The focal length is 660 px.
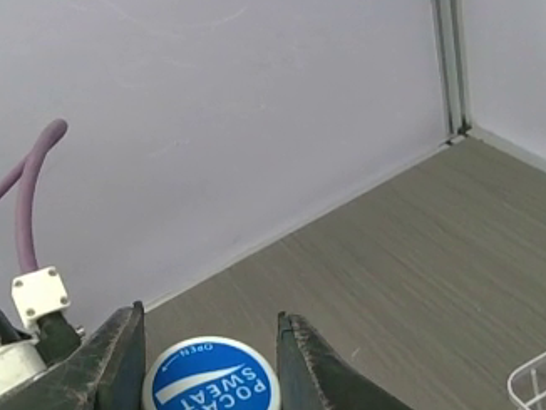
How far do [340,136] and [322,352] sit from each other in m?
0.894

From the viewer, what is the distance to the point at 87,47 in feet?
2.535

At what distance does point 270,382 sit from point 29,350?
5.72 inches

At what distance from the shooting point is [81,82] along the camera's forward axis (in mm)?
787

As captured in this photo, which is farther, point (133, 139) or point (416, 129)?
point (416, 129)

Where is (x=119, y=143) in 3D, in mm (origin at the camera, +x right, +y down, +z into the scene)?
(-198, -80, 842)

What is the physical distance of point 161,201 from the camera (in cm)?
90.6

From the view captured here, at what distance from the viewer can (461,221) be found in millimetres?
869

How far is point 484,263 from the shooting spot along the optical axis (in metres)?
0.796

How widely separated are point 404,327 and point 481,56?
440mm

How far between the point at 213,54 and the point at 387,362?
0.437m

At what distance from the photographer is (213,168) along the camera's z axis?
0.921 m

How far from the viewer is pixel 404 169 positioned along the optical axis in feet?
3.250

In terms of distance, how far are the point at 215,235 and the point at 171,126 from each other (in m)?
0.187

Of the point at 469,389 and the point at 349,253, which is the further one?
the point at 349,253

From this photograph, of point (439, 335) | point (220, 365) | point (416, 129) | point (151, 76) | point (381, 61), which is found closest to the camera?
point (220, 365)

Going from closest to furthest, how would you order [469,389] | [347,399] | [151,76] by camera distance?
[347,399]
[469,389]
[151,76]

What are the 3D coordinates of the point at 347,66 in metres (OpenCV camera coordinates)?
(0.103, -0.195, 0.947)

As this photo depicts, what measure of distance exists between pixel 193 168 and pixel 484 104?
45.0 centimetres

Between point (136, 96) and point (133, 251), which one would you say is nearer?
point (136, 96)

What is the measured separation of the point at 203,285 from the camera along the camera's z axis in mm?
898

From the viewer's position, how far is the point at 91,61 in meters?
0.781

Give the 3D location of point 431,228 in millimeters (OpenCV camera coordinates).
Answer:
(205, 32, 871)
